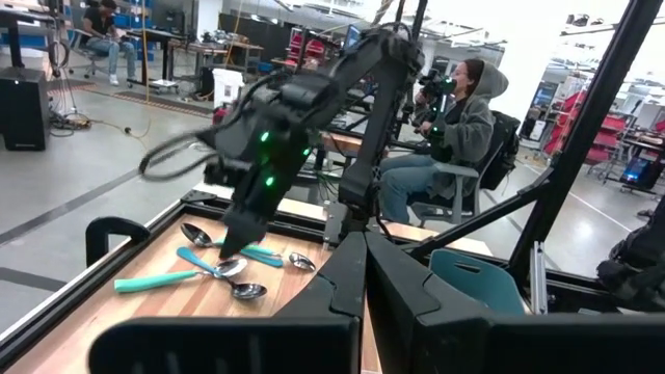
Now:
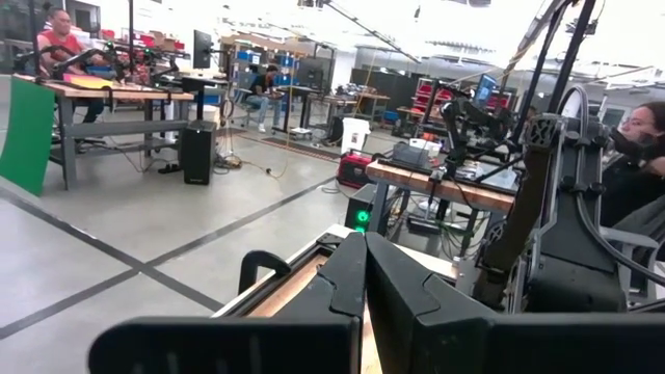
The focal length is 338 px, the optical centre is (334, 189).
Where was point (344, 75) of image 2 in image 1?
[211, 20]
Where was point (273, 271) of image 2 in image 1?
[129, 238]
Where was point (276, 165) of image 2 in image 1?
[137, 124]
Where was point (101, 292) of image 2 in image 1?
out of view
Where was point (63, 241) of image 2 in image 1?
out of view
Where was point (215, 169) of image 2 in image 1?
[53, 131]
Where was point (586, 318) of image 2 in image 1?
on the gripper
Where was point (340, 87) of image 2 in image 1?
[206, 34]
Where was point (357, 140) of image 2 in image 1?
[231, 94]
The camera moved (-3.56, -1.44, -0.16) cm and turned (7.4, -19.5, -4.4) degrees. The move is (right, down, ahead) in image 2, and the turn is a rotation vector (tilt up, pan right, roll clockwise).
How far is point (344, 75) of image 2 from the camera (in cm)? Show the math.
Match in image 1: (211, 20)
Lens distortion: small
Corrected for the turn = (211, 20) rotated by (-7.4, 19.5, 4.4) degrees = (344, 75)
Disparity in x = 344 - 344 = 0 px, too small to triangulate
Estimated depth ≈ 537.3 cm
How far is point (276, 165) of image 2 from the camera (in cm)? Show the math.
Match in image 1: (137, 124)
Lens distortion: small
Corrected for the turn = (137, 124) rotated by (-7.4, 19.5, 4.4) degrees = (275, 165)
Disparity in x = 275 - 276 = -1 px, too small to triangulate
Estimated depth ≈ 453.1 cm
